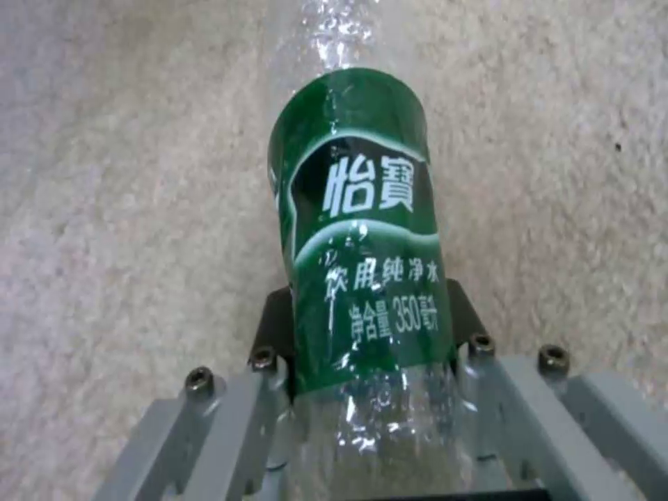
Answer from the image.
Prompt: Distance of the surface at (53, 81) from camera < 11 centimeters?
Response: no

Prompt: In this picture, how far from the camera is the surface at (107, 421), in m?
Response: 0.130

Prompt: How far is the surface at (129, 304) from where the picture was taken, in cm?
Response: 14.0

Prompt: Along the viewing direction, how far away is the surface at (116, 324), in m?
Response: 0.139

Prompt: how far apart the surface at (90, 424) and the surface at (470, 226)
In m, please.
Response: 0.155

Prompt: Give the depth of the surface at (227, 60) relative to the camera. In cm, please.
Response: 16.2

